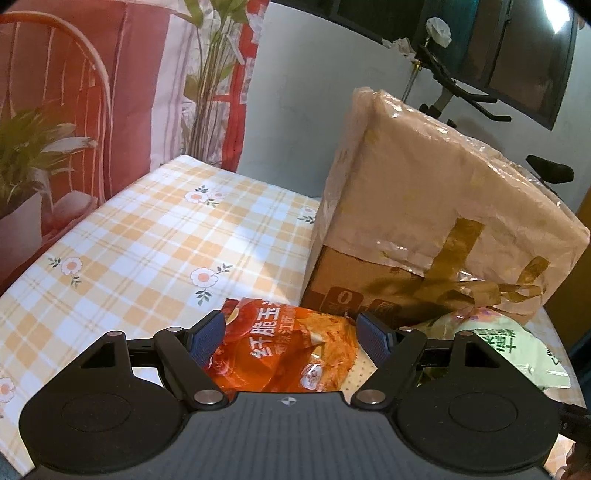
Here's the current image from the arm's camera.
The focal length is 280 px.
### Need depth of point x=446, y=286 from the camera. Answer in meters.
0.223

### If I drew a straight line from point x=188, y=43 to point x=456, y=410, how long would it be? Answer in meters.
0.598

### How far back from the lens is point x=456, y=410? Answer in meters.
0.049

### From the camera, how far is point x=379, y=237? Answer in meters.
0.215

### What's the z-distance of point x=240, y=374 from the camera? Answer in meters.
0.169

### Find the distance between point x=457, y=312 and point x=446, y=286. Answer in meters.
0.027

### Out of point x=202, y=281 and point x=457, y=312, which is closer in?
point x=457, y=312

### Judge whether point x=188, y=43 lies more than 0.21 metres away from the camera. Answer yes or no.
yes

